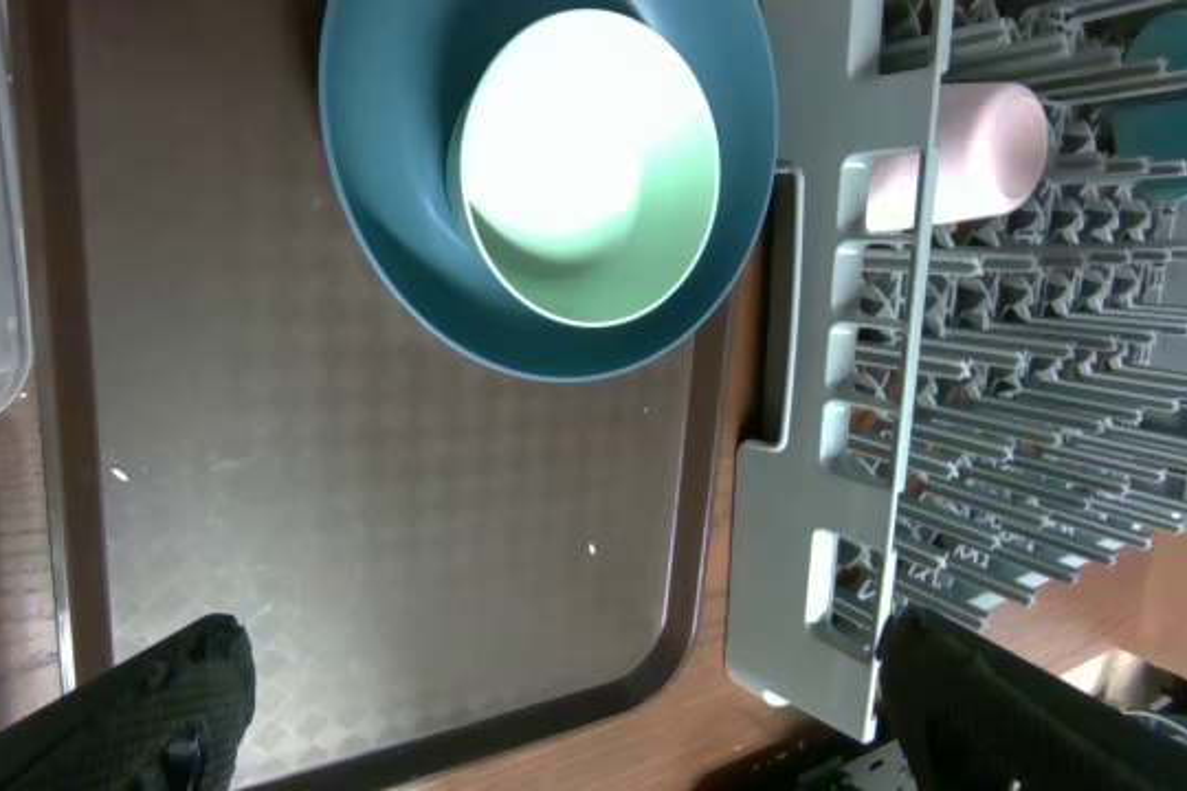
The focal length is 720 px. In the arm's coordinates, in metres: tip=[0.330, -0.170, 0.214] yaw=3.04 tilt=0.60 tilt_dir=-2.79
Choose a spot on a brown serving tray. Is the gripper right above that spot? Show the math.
Brown serving tray: pixel (359, 506)
Spot straight below the gripper: (266, 381)
Offset right in the image ≈ 0.034 m
Offset up in the image ≈ -0.058 m
Image right, in the arm's axes = (cos(yaw), sin(yaw)) = (cos(3.04), sin(3.04)) = (-0.995, 0.101)
Image up, in the arm's axes = (-sin(yaw), cos(yaw)) = (-0.101, -0.995)
Move = offset right × image right + offset up × image up = 0.034 × (-0.995, 0.101) + (-0.058) × (-0.101, -0.995) = (-0.028, 0.061) m
Goal = tip + move = (0.330, -0.170) + (-0.028, 0.061) = (0.302, -0.109) m
Length of the move = √((-0.028)² + 0.061²) = 0.067 m
Lined up (within 0.02 m)? 0.067 ≥ 0.02, so no
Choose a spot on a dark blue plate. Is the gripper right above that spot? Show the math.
Dark blue plate: pixel (381, 242)
Spot straight below the gripper: (266, 381)
Offset right in the image ≈ 0.040 m
Offset up in the image ≈ 0.053 m
Image right, in the arm's axes = (cos(yaw), sin(yaw)) = (cos(3.04), sin(3.04)) = (-0.995, 0.101)
Image up, in the arm's axes = (-sin(yaw), cos(yaw)) = (-0.101, -0.995)
Move = offset right × image right + offset up × image up = 0.040 × (-0.995, 0.101) + 0.053 × (-0.101, -0.995) = (-0.045, -0.049) m
Goal = tip + move = (0.330, -0.170) + (-0.045, -0.049) = (0.285, -0.219) m
Length of the move = √((-0.045)² + (-0.049)²) = 0.067 m
Lined up (within 0.02 m)? 0.067 ≥ 0.02, so no
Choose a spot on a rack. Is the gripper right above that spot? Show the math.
Rack: pixel (788, 528)
Spot straight below the gripper: (266, 381)
Offset right in the image ≈ 0.255 m
Offset up in the image ≈ -0.098 m
Image right, in the arm's axes = (cos(yaw), sin(yaw)) = (cos(3.04), sin(3.04)) = (-0.995, 0.101)
Image up, in the arm's axes = (-sin(yaw), cos(yaw)) = (-0.101, -0.995)
Move = offset right × image right + offset up × image up = 0.255 × (-0.995, 0.101) + (-0.098) × (-0.101, -0.995) = (-0.244, 0.123) m
Goal = tip + move = (0.330, -0.170) + (-0.244, 0.123) = (0.086, -0.047) m
Length of the move = √((-0.244)² + 0.123²) = 0.273 m
Lined up (within 0.02 m)? 0.273 ≥ 0.02, so no
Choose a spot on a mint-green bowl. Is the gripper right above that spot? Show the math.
Mint-green bowl: pixel (590, 163)
Spot straight below the gripper: (266, 381)
Offset right in the image ≈ 0.142 m
Offset up in the image ≈ 0.090 m
Image right, in the arm's axes = (cos(yaw), sin(yaw)) = (cos(3.04), sin(3.04)) = (-0.995, 0.101)
Image up, in the arm's axes = (-sin(yaw), cos(yaw)) = (-0.101, -0.995)
Move = offset right × image right + offset up × image up = 0.142 × (-0.995, 0.101) + 0.090 × (-0.101, -0.995) = (-0.150, -0.075) m
Goal = tip + move = (0.330, -0.170) + (-0.150, -0.075) = (0.180, -0.245) m
Length of the move = √((-0.150)² + (-0.075)²) = 0.168 m
Lined up (within 0.02 m)? 0.168 ≥ 0.02, so no
